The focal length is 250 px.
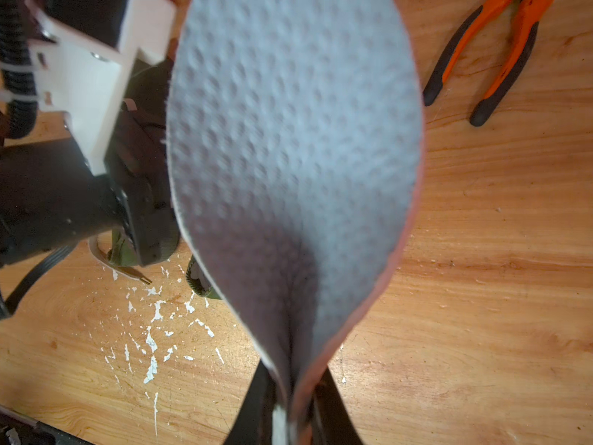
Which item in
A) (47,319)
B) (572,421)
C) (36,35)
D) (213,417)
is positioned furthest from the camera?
(47,319)

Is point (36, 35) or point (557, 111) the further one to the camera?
point (557, 111)

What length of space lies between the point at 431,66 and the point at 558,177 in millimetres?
138

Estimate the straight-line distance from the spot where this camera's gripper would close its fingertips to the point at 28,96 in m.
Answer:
0.155

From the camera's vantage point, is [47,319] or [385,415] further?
[47,319]

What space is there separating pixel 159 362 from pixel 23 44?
0.345m

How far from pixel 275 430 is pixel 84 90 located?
147 millimetres

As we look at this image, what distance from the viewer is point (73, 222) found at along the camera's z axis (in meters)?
0.133

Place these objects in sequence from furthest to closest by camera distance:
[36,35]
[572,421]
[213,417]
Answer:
[213,417], [572,421], [36,35]

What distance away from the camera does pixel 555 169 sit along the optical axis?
0.206 meters

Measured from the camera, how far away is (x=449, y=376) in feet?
0.739

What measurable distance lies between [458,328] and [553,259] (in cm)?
9.0

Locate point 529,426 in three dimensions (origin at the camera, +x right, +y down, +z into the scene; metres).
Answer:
(0.186, 0.152, 0.206)

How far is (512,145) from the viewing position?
216 mm

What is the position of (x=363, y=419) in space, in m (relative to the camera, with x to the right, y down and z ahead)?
(0.064, 0.178, 0.247)

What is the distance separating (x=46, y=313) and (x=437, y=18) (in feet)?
2.194

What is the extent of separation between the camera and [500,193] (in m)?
0.218

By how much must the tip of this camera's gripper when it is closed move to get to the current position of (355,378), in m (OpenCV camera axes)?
(0.060, 0.095, 0.154)

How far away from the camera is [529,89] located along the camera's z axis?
21.3cm

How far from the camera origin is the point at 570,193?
20.3cm

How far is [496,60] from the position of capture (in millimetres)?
221

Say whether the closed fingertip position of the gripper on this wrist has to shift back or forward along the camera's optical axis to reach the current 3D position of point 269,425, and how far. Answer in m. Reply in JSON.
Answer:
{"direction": "back", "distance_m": 0.027}

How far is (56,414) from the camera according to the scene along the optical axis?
1.298 ft

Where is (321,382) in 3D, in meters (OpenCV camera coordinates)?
(0.007, 0.044, 0.075)

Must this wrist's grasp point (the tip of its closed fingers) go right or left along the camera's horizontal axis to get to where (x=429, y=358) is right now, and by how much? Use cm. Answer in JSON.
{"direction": "right", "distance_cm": 12.2}

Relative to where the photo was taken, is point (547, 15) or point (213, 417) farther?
point (213, 417)
